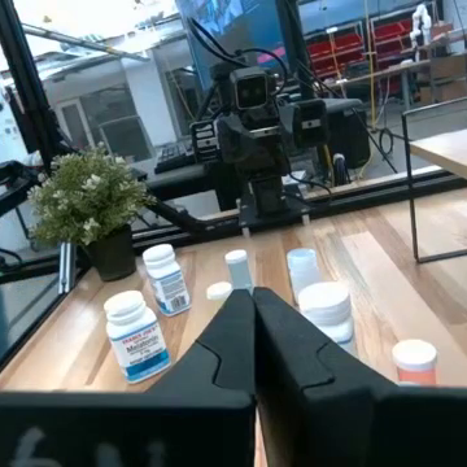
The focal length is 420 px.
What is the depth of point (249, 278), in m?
0.528
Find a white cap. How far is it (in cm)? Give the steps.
Location: (324, 302)
Edges: (321, 283), (327, 325)
Size in pixels = √((327 - 321)² + (325 - 283)²) = 42 px
Real size ≈ 3.5 cm
Distance = focal length · real size / size in pixels = 420 · 3.5 / 42 = 35.0 cm
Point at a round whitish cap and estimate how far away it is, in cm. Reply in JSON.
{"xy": [414, 352], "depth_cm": 27.8}
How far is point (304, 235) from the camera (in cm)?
68.0
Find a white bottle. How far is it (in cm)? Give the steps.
Location: (134, 331)
Edges: (120, 293), (150, 376)
Size in pixels = √((150 - 120)² + (376 - 293)²) = 88 px
Real size ≈ 9.0 cm
Distance = focal length · real size / size in pixels = 420 · 9.0 / 88 = 43.0 cm
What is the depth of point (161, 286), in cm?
53.2
